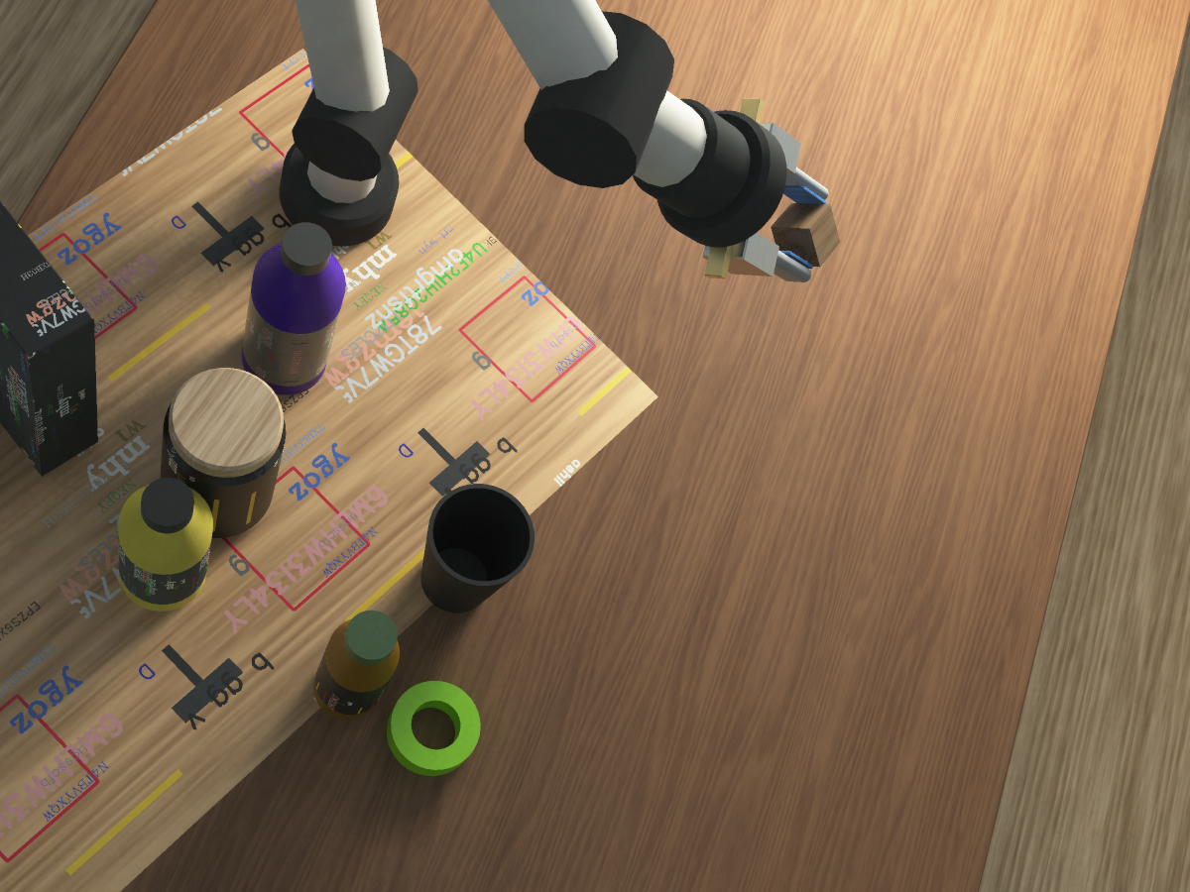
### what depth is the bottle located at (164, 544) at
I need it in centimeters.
99

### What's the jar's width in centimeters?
7

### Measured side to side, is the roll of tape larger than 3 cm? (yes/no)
Yes

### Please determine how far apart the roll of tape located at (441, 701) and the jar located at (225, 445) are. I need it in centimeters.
22

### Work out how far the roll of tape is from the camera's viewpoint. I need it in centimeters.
109

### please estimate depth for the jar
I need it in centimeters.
101

